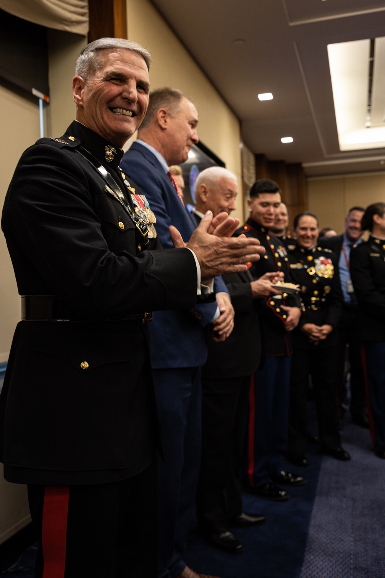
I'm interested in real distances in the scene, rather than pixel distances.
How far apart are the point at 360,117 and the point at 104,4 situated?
564cm

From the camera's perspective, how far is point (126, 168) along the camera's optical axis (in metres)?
1.53

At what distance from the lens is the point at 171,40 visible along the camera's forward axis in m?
3.77

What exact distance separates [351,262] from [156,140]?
205 cm

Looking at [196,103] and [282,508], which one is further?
[196,103]

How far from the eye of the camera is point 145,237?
113cm

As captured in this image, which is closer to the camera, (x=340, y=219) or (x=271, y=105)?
(x=271, y=105)

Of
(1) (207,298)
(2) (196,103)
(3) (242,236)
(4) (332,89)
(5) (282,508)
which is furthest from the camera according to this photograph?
(4) (332,89)

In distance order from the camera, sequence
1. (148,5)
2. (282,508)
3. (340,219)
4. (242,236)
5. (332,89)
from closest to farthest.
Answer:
(242,236)
(282,508)
(148,5)
(332,89)
(340,219)

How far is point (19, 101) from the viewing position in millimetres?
2242

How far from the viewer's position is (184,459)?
1.66 meters

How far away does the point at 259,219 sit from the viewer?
103 inches

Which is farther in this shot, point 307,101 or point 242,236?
point 307,101

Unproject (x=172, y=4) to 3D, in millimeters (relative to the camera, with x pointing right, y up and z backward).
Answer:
(-142, 2004, -3445)

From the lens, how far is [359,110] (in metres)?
6.89

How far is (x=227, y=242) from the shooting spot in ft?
3.43

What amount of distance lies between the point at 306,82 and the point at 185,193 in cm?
200

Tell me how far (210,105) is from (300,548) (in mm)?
4049

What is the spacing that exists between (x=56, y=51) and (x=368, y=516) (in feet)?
8.98

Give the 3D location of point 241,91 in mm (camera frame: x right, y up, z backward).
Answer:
(516, 2095, -5180)

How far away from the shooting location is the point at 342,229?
938 cm

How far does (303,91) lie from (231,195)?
3541 mm

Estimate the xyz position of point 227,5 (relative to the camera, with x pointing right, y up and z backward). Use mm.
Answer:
(254, 2035, -3518)
